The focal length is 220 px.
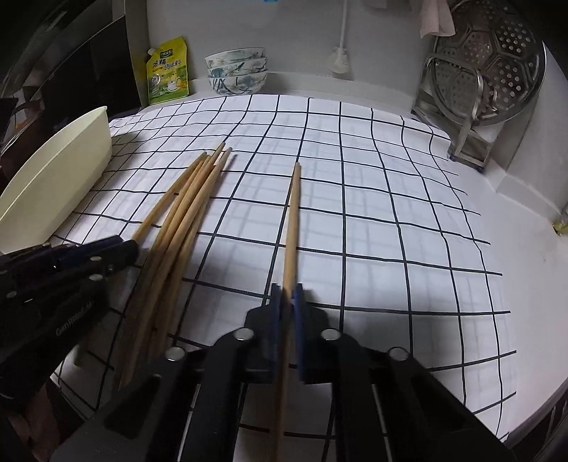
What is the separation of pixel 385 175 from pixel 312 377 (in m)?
0.21

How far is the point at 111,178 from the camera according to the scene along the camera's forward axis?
208 millimetres

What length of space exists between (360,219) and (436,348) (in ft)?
0.38

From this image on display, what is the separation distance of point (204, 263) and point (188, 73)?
1.769ft

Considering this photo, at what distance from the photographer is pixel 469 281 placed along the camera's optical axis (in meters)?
0.13

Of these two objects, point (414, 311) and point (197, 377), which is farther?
point (414, 311)

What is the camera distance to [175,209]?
166 millimetres

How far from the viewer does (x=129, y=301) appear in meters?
0.12

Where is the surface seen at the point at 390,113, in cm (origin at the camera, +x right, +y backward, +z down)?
(15.7, -25.6, -19.1)

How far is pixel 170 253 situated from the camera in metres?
0.14

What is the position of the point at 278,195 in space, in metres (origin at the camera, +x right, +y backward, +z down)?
(-0.006, -0.183, -0.039)

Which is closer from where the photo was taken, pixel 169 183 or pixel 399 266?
pixel 399 266

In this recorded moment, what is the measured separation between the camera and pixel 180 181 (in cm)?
18.9

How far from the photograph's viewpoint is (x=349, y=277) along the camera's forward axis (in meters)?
0.14

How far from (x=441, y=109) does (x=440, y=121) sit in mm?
52

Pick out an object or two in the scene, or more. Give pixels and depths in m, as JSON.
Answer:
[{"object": "separate single chopstick", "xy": [292, 220], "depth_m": 0.162}]

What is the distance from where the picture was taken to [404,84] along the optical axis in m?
0.34

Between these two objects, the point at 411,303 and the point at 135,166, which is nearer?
the point at 411,303
